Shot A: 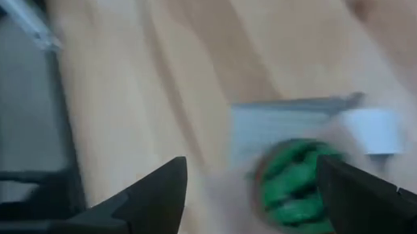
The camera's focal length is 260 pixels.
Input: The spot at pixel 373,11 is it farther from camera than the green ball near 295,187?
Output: Yep
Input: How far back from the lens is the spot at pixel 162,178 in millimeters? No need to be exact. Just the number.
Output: 83
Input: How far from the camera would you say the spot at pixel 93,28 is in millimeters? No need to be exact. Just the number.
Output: 352
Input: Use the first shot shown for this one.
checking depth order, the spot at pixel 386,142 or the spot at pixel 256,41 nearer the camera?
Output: spot at pixel 386,142
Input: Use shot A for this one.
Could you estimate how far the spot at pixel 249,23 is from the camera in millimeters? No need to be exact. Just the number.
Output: 261
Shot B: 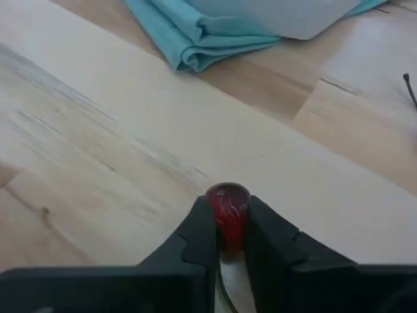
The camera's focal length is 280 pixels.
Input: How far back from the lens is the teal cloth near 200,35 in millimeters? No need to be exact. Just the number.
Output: 137
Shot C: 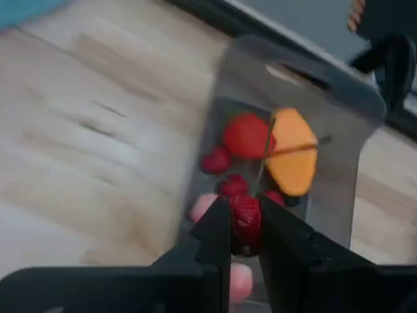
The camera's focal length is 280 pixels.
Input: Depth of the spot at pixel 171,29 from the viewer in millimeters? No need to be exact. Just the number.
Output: 277
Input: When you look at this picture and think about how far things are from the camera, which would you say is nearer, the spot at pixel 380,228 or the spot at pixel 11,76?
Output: spot at pixel 11,76
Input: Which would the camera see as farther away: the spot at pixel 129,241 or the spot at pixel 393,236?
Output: spot at pixel 393,236
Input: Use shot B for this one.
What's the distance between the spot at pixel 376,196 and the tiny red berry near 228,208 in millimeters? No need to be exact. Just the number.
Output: 68
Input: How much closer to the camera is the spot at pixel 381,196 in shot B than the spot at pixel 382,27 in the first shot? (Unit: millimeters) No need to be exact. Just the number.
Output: 90
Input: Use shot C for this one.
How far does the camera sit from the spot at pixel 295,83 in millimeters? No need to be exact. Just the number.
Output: 300
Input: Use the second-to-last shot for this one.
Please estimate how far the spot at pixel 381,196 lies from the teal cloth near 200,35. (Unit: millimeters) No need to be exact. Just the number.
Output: 109
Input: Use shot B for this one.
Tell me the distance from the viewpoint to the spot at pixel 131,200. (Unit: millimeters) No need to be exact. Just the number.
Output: 116
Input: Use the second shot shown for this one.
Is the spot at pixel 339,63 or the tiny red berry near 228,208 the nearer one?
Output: tiny red berry near 228,208
